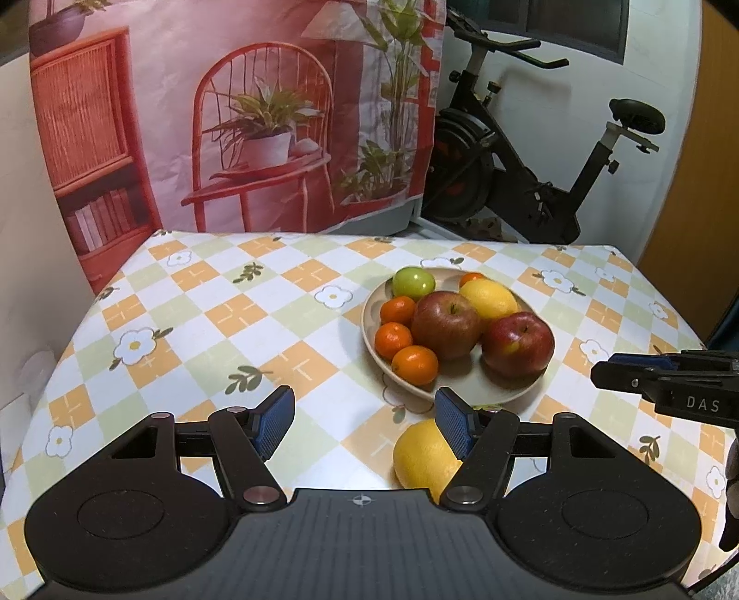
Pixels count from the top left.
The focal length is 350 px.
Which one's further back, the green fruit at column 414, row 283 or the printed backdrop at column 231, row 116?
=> The printed backdrop
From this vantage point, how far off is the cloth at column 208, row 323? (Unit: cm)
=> 36.0 centimeters
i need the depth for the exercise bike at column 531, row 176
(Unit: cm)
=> 99.2 centimeters
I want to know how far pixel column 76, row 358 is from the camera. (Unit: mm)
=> 299 millimeters
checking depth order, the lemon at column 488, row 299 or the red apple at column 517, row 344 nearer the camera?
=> The red apple
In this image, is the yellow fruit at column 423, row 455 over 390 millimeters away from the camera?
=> No
